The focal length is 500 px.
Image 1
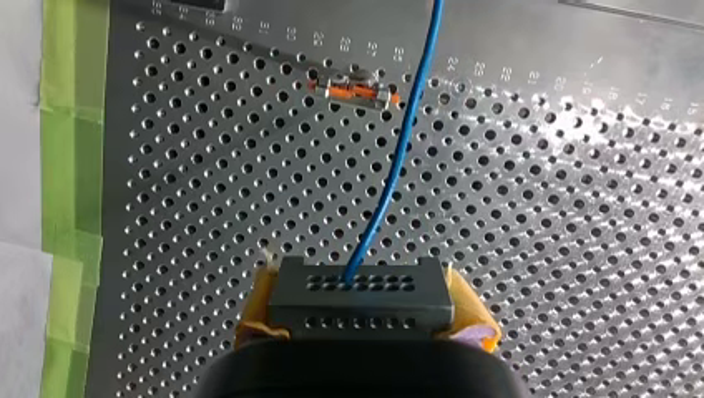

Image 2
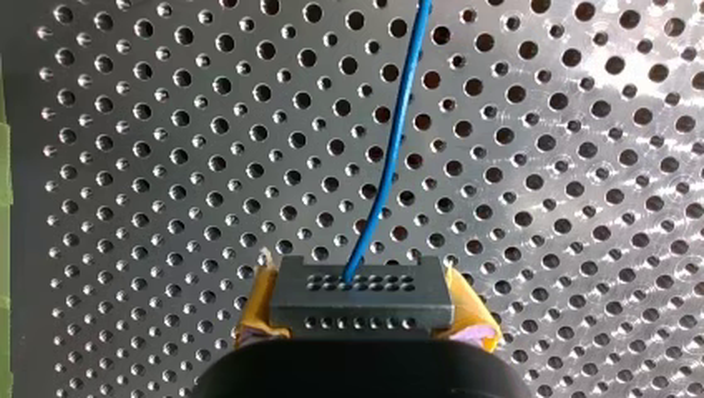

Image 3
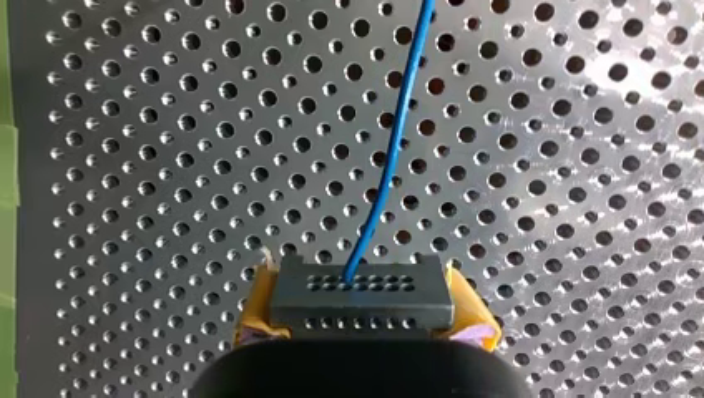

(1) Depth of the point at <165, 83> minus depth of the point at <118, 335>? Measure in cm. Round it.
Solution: -5 centimeters
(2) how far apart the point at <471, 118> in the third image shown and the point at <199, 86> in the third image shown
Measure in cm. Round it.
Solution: 13 centimeters
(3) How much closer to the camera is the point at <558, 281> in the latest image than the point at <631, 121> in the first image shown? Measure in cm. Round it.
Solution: 10 centimeters
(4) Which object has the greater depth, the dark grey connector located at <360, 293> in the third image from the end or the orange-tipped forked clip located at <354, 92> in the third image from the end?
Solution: The orange-tipped forked clip
